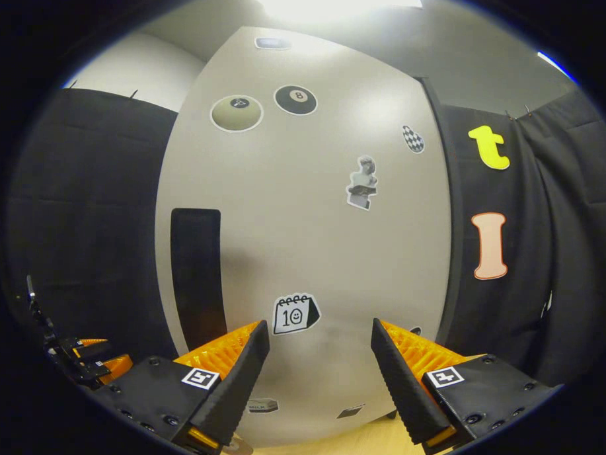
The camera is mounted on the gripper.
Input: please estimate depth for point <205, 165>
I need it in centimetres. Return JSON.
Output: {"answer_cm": 14.1}
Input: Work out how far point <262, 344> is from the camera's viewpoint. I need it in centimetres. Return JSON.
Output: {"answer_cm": 12.2}
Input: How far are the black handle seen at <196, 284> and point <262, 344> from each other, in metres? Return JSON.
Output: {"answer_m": 0.066}
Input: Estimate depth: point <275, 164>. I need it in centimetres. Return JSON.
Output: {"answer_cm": 16.5}
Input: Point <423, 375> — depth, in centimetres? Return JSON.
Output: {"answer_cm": 5.8}
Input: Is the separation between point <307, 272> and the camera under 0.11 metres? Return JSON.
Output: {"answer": false}
